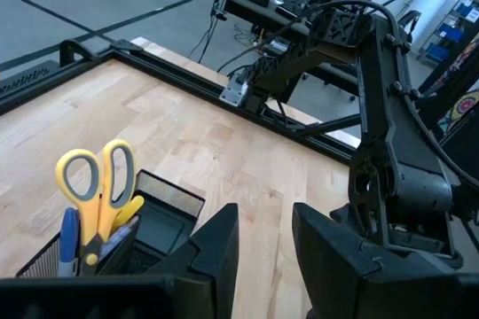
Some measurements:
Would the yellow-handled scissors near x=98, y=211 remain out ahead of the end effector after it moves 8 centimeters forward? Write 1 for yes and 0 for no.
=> 1
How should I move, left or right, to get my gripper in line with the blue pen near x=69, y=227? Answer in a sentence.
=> Compared with the jaws, the blue pen near x=69, y=227 is off to the left.
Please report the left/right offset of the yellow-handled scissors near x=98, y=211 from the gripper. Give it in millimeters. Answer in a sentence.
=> Measured left/right from the fingertips, the yellow-handled scissors near x=98, y=211 sits 139 millimeters to the left.
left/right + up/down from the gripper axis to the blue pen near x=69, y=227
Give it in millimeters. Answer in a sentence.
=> It's 152 millimeters to the left and 79 millimeters down in the gripper's frame.
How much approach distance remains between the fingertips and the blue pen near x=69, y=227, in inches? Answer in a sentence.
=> Along the tool axis, the blue pen near x=69, y=227 sits beyond the tool tip by 4.4 inches.
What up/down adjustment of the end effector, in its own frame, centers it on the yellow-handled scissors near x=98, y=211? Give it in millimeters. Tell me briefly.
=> The gripper should go 79 millimeters down.
